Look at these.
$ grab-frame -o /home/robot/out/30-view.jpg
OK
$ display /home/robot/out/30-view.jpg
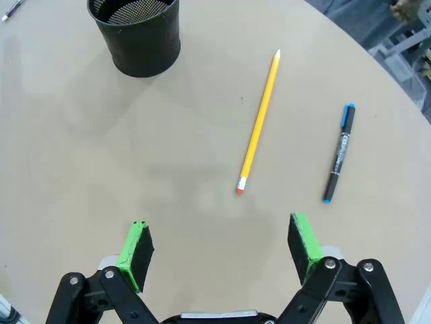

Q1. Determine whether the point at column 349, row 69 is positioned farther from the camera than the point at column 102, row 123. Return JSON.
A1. {"estimate": true}

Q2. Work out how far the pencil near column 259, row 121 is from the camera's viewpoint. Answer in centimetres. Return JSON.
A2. {"estimate_cm": 25.7}

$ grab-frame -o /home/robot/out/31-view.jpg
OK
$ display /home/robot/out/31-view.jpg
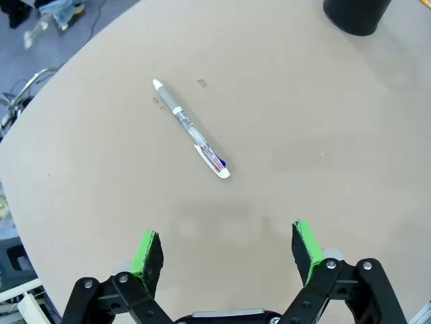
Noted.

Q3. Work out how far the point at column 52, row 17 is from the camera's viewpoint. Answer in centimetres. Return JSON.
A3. {"estimate_cm": 154.2}

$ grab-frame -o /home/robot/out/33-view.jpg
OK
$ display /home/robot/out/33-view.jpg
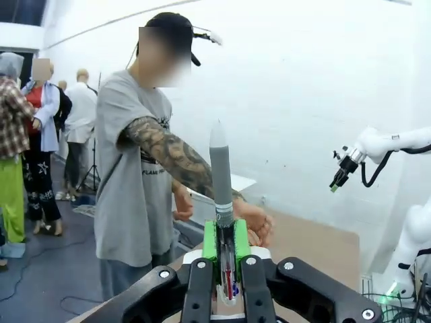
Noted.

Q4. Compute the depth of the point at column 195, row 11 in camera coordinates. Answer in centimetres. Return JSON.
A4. {"estimate_cm": 226.0}

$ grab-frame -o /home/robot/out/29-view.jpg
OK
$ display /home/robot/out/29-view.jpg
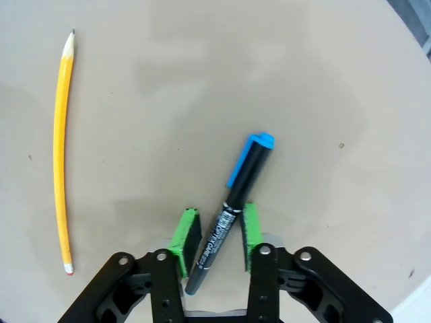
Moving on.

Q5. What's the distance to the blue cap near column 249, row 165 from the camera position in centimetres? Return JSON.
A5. {"estimate_cm": 12.8}

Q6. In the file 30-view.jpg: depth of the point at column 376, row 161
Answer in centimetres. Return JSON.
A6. {"estimate_cm": 28.0}

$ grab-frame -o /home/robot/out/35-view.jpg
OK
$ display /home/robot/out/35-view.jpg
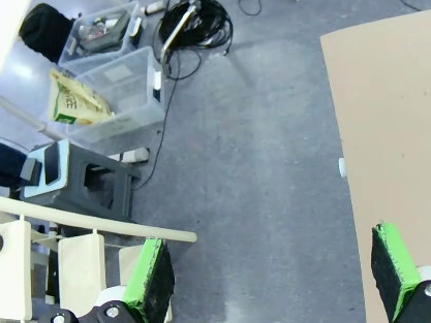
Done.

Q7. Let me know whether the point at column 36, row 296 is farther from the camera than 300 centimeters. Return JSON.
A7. {"estimate": false}

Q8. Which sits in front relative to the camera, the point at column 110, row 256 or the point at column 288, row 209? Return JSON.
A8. {"estimate": "point at column 288, row 209"}

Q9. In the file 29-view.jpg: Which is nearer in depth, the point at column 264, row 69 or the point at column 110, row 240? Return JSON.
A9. {"estimate": "point at column 264, row 69"}

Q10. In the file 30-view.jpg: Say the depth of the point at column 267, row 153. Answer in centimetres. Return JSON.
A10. {"estimate_cm": 25.9}

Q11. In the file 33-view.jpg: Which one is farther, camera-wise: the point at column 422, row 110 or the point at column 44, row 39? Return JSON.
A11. {"estimate": "point at column 44, row 39"}

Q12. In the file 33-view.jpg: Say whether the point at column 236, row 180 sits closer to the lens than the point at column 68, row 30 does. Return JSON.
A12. {"estimate": true}

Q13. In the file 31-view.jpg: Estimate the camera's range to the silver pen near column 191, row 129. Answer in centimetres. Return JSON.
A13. {"estimate_cm": 25.4}

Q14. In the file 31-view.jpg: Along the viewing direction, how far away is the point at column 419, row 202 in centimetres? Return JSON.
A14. {"estimate_cm": 20.9}

